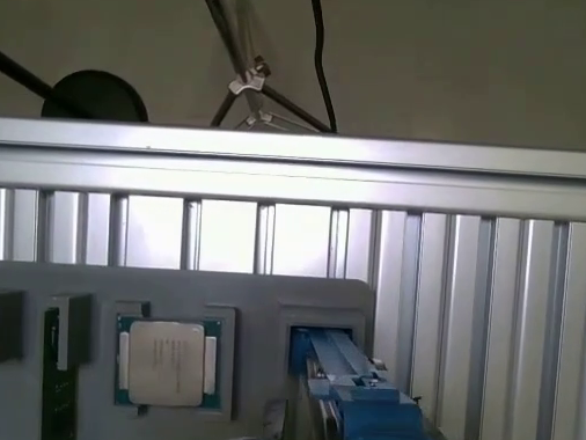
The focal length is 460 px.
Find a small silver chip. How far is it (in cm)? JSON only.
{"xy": [166, 350], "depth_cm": 22.8}
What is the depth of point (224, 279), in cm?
23.8
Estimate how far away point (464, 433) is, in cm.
24.9
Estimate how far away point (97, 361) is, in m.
0.24
